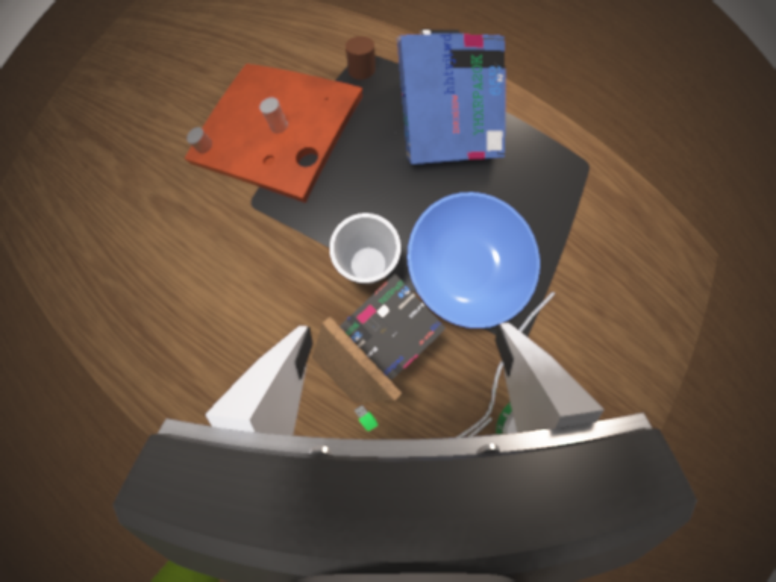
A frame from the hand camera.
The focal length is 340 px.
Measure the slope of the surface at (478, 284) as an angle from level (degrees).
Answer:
2
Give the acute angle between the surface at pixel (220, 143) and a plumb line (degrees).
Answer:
89
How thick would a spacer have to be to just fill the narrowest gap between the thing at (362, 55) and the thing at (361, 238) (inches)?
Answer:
10.3
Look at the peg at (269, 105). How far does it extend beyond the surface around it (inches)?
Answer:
2.1
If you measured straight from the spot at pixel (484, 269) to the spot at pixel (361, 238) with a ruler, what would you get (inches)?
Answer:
6.3
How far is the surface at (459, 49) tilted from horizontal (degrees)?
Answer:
43
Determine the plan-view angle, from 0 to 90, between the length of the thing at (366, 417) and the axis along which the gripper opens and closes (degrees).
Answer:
56
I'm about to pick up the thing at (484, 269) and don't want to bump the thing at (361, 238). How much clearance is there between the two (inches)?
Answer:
0.6
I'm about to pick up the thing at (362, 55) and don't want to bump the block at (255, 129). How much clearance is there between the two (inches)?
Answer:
1.2
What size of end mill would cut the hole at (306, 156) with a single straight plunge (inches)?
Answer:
1.2
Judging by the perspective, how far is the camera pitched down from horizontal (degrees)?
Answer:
84
